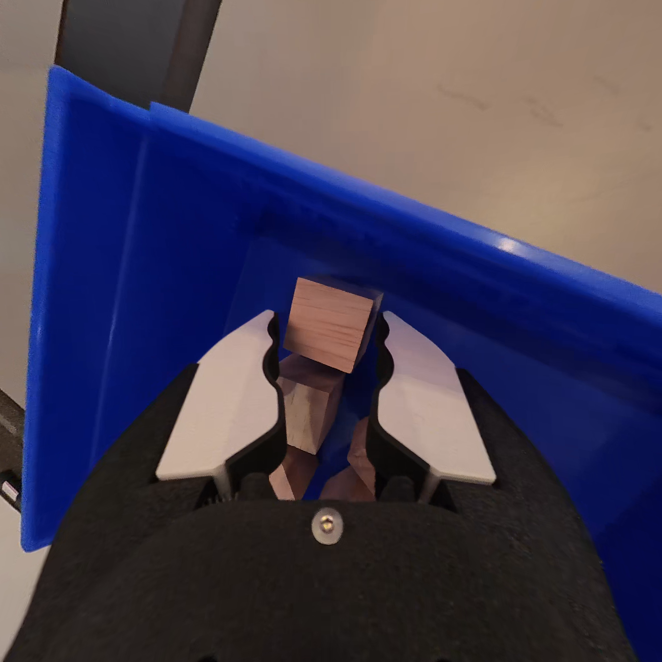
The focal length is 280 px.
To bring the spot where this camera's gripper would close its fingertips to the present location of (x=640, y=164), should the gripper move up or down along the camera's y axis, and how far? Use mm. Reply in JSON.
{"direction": "up", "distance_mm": 65}

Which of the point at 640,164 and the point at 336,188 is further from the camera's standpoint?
the point at 640,164

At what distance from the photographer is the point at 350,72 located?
146mm

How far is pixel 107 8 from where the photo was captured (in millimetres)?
177

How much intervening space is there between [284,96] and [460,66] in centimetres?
9.2

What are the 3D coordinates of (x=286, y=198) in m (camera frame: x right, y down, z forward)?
(-0.016, -0.048, 0.100)

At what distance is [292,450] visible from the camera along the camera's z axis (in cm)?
17.3

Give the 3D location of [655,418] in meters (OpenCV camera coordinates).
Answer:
(0.160, 0.043, 0.137)

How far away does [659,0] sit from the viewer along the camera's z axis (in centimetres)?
11.0

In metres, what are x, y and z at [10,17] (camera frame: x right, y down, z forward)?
(-0.230, -0.225, 0.199)

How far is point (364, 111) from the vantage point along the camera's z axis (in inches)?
5.83

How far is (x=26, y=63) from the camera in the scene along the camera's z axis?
0.20 m

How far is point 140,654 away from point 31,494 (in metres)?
0.15

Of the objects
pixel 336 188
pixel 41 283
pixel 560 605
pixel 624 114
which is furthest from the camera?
pixel 624 114

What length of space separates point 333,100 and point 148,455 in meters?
0.18

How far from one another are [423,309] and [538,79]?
0.12 metres

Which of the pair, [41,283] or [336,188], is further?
[41,283]

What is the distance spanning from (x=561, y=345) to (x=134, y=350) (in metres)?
0.22

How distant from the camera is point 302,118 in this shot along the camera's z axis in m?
0.16

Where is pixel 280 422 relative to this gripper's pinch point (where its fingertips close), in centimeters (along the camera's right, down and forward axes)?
(-1.2, 3.2, -7.1)

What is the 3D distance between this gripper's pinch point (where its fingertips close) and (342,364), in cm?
2.8

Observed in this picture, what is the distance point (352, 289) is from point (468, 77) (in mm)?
115

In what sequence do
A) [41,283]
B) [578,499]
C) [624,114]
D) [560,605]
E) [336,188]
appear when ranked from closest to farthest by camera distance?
[560,605], [336,188], [41,283], [624,114], [578,499]

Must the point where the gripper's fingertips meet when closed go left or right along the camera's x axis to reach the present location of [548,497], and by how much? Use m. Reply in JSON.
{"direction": "right", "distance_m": 0.046}

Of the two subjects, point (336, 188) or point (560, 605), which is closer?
point (560, 605)

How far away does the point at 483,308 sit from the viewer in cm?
14.7

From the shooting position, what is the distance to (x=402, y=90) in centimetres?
14.1
